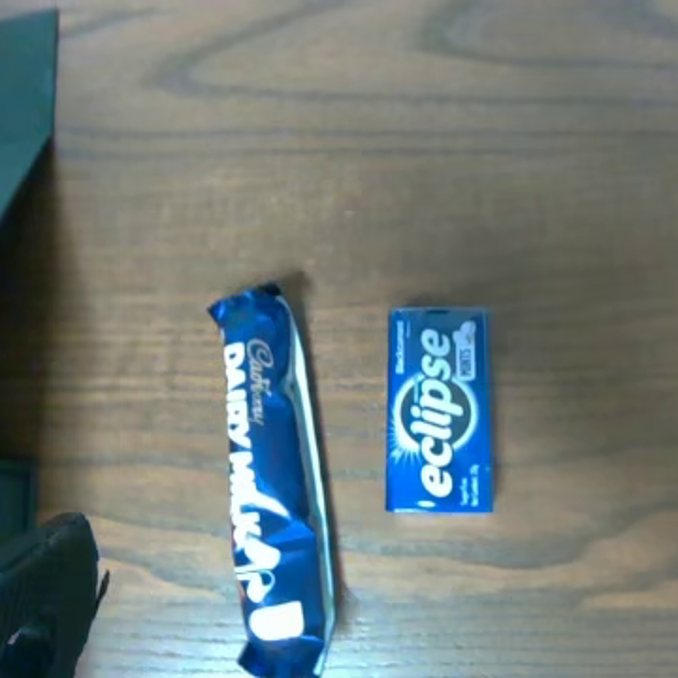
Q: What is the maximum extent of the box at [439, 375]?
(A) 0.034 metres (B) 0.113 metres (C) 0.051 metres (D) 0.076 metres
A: (D)
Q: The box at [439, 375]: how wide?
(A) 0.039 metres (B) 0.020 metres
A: (A)
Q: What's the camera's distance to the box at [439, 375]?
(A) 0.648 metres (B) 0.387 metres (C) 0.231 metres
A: (C)
